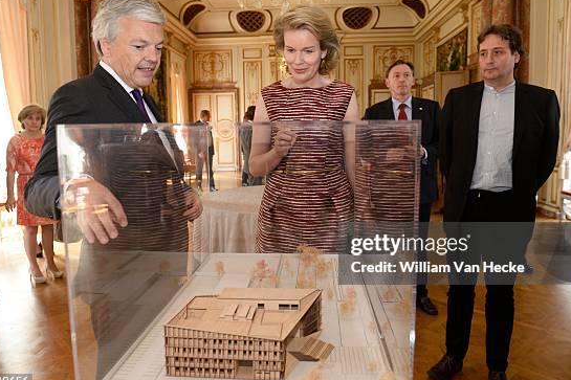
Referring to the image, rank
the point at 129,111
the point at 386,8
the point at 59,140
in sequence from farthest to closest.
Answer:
the point at 386,8 → the point at 129,111 → the point at 59,140

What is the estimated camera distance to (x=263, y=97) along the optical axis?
133 cm

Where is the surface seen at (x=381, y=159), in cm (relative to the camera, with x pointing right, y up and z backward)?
(18, 6, -94)

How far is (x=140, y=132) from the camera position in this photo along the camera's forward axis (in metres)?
0.88

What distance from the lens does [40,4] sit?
785 centimetres

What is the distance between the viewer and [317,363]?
903 millimetres

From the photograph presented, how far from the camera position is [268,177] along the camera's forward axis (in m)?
1.02

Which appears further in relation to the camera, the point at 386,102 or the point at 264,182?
the point at 386,102

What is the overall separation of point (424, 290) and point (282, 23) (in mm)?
2932

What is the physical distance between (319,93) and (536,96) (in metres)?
1.58

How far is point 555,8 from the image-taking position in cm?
784

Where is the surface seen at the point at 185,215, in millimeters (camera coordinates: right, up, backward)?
(-204, -51, -1000)

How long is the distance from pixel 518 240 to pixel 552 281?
271 centimetres

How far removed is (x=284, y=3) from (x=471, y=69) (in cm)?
529

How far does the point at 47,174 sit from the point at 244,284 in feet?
1.74

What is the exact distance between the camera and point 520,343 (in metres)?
3.14

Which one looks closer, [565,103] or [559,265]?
[559,265]

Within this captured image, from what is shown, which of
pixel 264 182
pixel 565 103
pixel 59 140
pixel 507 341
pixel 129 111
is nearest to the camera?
pixel 59 140

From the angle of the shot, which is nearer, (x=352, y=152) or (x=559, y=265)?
(x=352, y=152)

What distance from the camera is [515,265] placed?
259cm

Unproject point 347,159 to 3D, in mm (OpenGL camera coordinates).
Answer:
(124, 61, -980)

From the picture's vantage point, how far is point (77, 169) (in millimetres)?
857

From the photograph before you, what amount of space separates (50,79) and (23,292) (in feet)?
16.1
